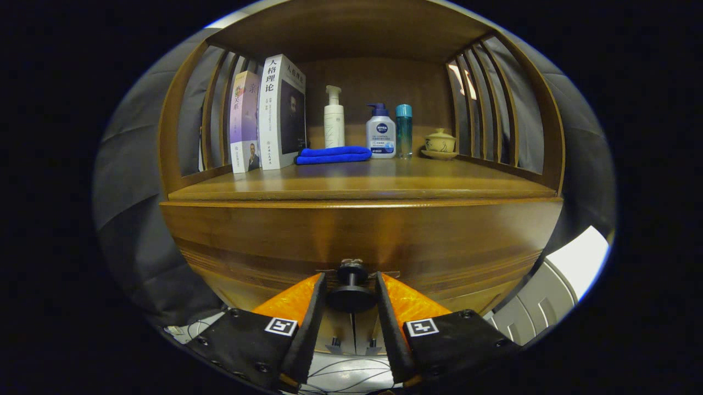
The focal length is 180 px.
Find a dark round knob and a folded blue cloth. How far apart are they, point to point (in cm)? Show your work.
Dark round knob: pixel (351, 298), depth ≈ 11.5 cm
Folded blue cloth: pixel (333, 152), depth ≈ 29.9 cm
Difference across the image ≈ 18.7 cm
Depth difference = 29.9 − 11.5 = 18.4 cm
Total distance = √(difference across the image² + depth difference²) = √(18.7² + 18.4²) = 26.2 cm
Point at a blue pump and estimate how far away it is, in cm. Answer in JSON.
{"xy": [380, 134], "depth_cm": 32.9}
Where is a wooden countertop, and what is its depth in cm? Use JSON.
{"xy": [362, 180], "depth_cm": 15.9}
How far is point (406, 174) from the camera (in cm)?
18.7
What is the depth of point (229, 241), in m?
0.140
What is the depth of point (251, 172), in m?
0.260
